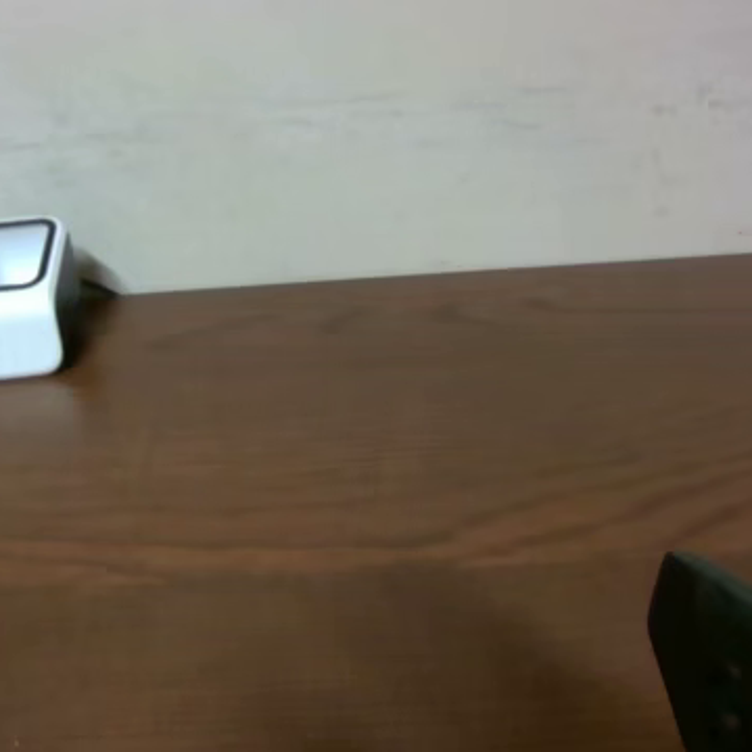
Operator: lateral delta fingertips to the boxy white scanner at column 7, row 301
[A] 21.2 centimeters left
[B] 21.2 centimeters right
Robot: [A]
Operator: How much approach distance remains between the fingertips and the boxy white scanner at column 7, row 301?
[A] 23.4 centimeters
[B] 38.6 centimeters
[C] 63.5 centimeters
[D] 104.7 centimeters
Robot: [B]
